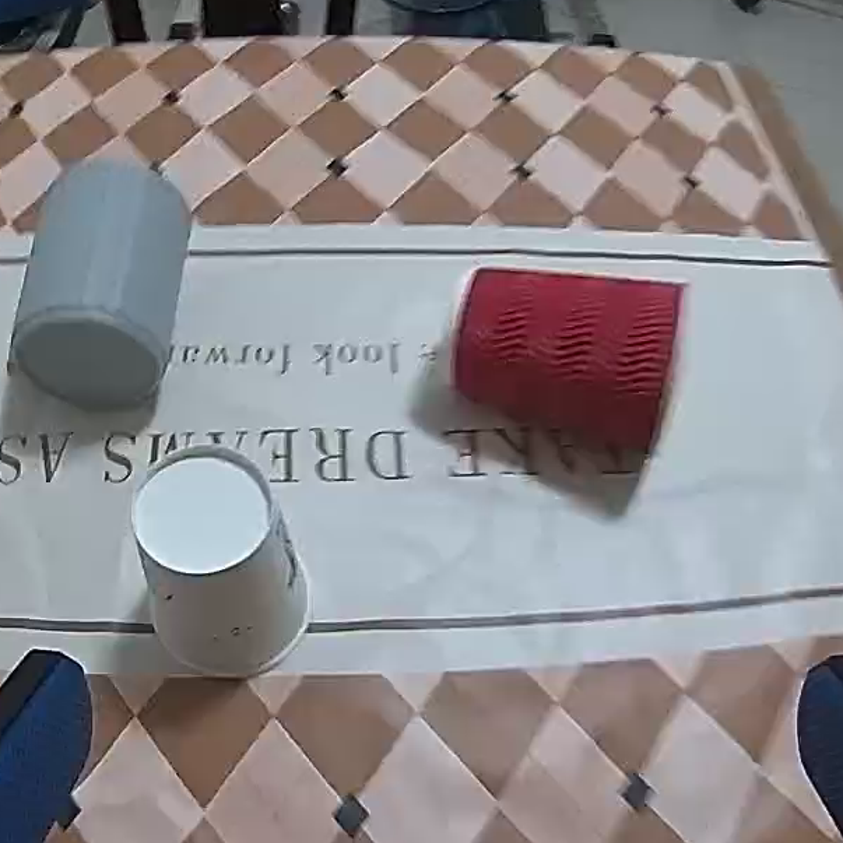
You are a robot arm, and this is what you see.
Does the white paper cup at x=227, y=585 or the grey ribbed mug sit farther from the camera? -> the grey ribbed mug
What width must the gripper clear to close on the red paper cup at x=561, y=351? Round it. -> 0.10m
